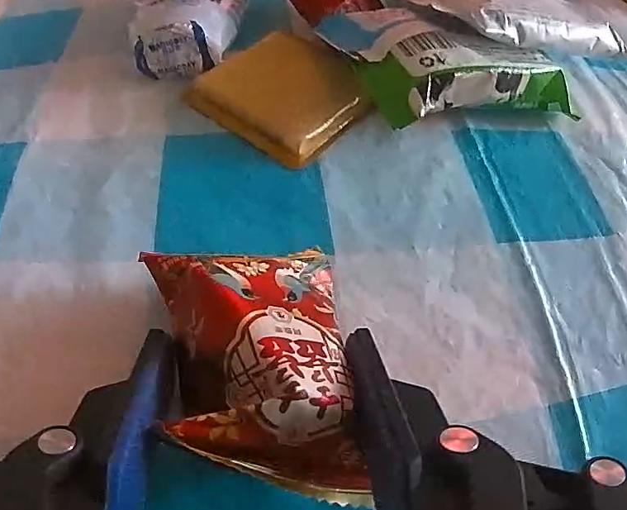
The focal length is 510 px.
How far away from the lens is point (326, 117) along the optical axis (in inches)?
7.05

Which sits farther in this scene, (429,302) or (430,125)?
(430,125)

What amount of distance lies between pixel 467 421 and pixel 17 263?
141 mm

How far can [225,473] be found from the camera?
115mm

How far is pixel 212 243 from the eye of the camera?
0.504 ft

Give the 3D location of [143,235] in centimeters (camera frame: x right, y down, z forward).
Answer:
(-5.3, -0.6, 15.2)

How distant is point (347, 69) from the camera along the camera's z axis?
194 mm

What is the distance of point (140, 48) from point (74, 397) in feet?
0.461

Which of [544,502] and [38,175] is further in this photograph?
[38,175]

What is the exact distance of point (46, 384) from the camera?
4.78 inches

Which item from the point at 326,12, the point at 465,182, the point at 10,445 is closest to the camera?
the point at 10,445

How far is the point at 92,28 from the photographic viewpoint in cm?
21.9

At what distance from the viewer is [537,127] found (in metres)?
0.201

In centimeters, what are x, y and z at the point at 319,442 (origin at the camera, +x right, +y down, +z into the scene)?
(0.2, 3.7, 9.6)

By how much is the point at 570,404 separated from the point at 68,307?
14.9 cm

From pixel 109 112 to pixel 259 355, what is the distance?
5.23 inches

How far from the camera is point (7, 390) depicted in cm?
11.8

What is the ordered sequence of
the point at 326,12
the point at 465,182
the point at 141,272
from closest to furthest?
the point at 141,272
the point at 465,182
the point at 326,12

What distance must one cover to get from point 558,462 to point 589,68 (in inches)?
8.45

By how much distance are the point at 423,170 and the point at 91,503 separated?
151 mm

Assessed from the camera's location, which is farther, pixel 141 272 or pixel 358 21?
pixel 358 21

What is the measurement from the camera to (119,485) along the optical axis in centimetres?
7.1

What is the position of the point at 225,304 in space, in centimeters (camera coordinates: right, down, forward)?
(-1.9, 1.1, 10.9)
